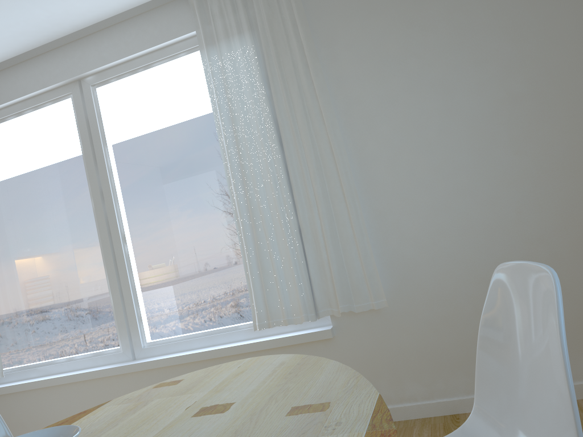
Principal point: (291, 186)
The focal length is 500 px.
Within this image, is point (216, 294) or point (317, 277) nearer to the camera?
point (317, 277)

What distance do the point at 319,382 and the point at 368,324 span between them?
1613mm

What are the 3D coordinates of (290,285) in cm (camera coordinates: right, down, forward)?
(0, 54, 278)

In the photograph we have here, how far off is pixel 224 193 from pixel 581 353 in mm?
2107

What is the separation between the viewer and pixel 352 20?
9.32 feet

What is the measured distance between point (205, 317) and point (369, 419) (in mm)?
2369

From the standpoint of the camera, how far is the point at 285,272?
2.80 m

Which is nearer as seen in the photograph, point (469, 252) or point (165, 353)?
point (469, 252)

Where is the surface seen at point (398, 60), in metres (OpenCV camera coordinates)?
(0.59, -0.69, 2.76)

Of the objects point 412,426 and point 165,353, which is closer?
point 412,426

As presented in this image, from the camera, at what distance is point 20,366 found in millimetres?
3553

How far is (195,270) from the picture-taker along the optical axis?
3.19 meters

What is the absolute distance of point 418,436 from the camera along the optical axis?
246 centimetres

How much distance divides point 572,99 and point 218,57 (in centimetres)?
192

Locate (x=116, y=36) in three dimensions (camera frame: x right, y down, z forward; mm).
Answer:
(-1146, -983, 3300)

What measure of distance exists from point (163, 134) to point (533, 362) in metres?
2.64

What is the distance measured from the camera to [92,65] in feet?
11.0

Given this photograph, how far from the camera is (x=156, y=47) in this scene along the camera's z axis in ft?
10.6

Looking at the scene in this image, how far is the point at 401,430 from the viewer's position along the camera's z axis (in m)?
2.57

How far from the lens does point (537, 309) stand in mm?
1159

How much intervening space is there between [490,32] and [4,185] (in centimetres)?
338

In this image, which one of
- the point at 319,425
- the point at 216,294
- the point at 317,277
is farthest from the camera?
the point at 216,294

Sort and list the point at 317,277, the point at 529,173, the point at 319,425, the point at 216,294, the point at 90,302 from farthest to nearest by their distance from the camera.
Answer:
the point at 90,302 > the point at 216,294 > the point at 317,277 > the point at 529,173 > the point at 319,425
